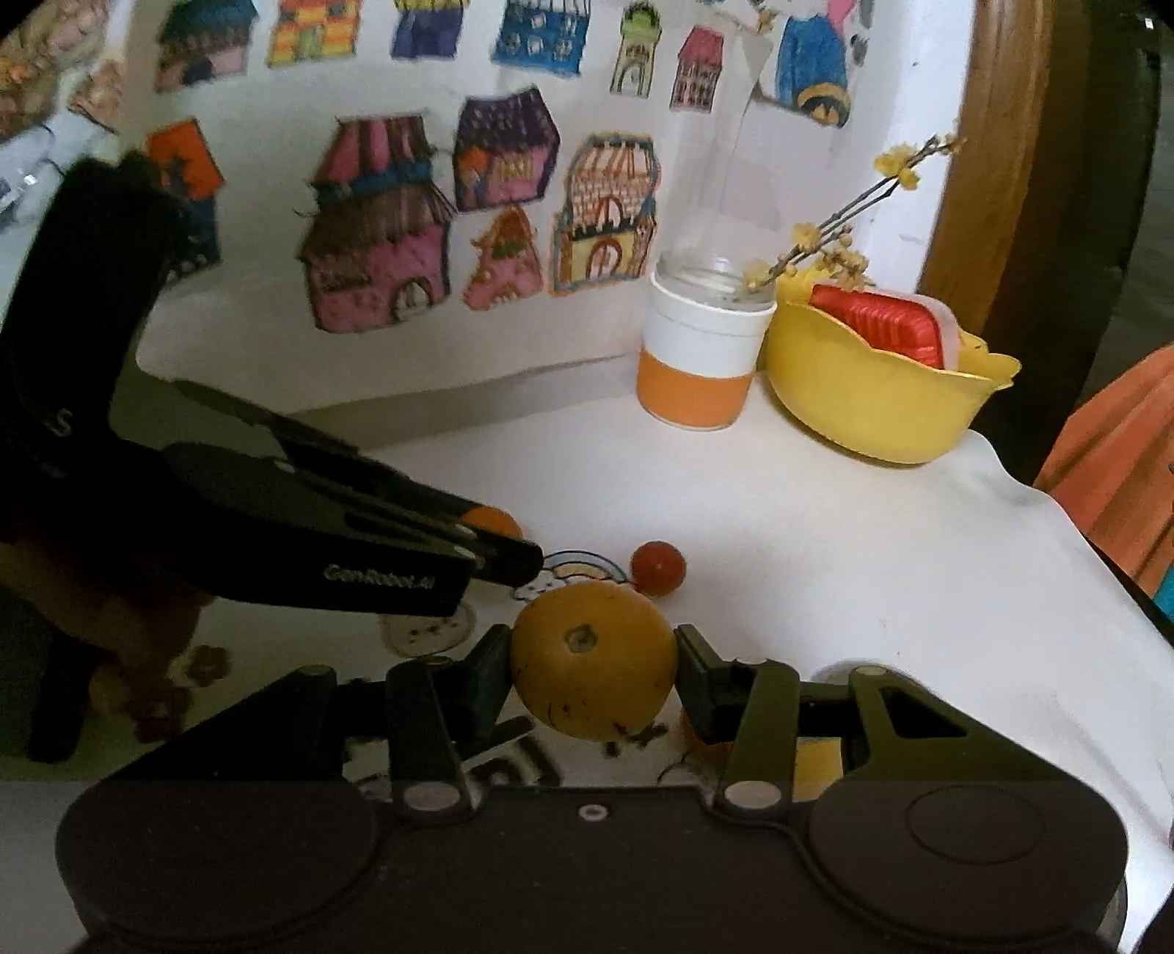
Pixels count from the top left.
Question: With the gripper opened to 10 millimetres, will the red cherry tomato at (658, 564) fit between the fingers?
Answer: no

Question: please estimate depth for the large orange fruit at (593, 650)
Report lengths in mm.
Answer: roughly 122 millimetres

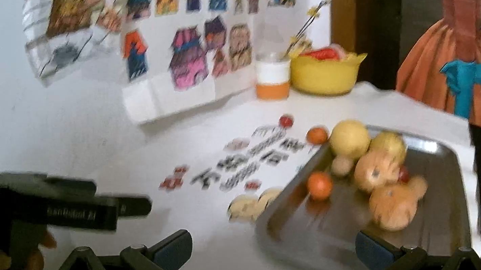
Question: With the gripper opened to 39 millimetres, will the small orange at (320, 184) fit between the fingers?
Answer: yes

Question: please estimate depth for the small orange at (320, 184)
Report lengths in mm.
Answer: roughly 262 millimetres

